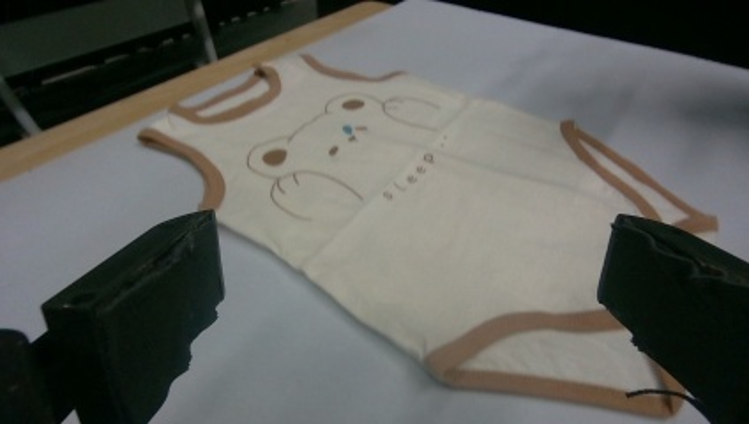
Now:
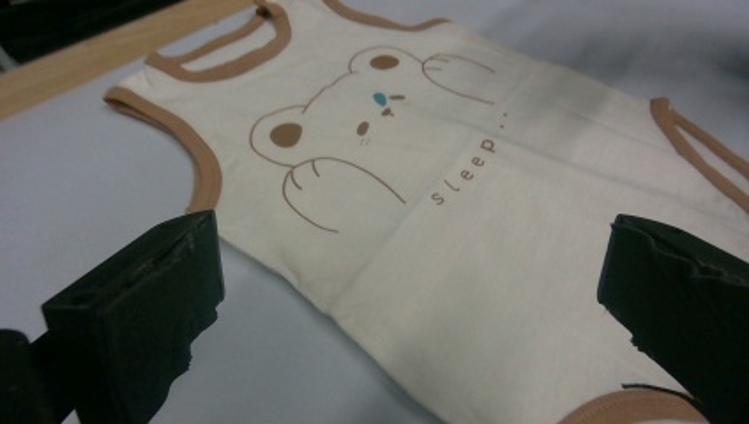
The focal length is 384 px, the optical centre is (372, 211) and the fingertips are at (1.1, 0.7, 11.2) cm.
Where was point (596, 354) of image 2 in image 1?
[500, 291]
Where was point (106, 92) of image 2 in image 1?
[139, 133]
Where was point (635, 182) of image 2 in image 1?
[542, 179]
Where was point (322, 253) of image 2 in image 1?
[298, 233]
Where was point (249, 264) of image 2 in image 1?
[244, 241]
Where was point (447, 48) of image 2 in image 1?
[403, 92]
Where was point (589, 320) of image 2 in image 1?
[497, 271]
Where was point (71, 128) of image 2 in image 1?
[112, 158]
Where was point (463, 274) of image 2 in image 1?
[403, 244]
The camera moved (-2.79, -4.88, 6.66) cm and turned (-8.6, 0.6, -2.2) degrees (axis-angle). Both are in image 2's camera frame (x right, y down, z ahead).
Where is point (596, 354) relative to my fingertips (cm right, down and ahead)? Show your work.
Same point in image 1: (500, 291)
Lens distortion: small
Without the rotation = (500, 291) rotated by (8.6, -0.6, 2.2) degrees = (491, 237)
Parallax in y = 237 − 354 = -117 px
Pixels from centre = 237 − 211 = 26 px
Depth = (focal length × move down − pixels from centre × move ahead) ÷ parallax = (384 × (-4.88) − 26 × 6.66) ÷ (-117) = (-1873.92 − 173.16) ÷ (-117) = -2047.08 ÷ (-117) = 17.5 cm
Right of the camera ≈ 10.4 cm
Down from the camera ≈ 6.6 cm
Offset = (right, down, depth) − fingertips = (10.4, 6.6, 17.5) − (1.1, 0.7, 11.2) = (9.3, 5.9, 6.3) cm
Is that point where the fingertips would close? no
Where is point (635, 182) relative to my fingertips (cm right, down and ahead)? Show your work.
Same point in image 1: (542, 179)
Lens distortion: small
Without the rotation = (542, 179) rotated by (8.6, -0.6, 2.2) degrees = (543, 127)
Parallax in x = 543 − 635 = -92 px
Pixels from centre = 543 − 372 = 171 px
Depth = (focal length × move right − pixels from centre × move ahead) ÷ parallax = (384 × (-2.79) − 171 × 6.66) ÷ (-92) = (-1071.36 − 1138.86) ÷ (-92) = -2210.22 ÷ (-92) = 24.0 cm
Right of the camera ≈ 16.6 cm
Down from the camera ≈ -1.8 cm
Offset = (right, down, depth) − fingertips = (16.6, -1.8, 24.0) − (1.1, 0.7, 11.2) = (15.5, -2.5, 12.8) cm
Is that point where the fingertips would close? no
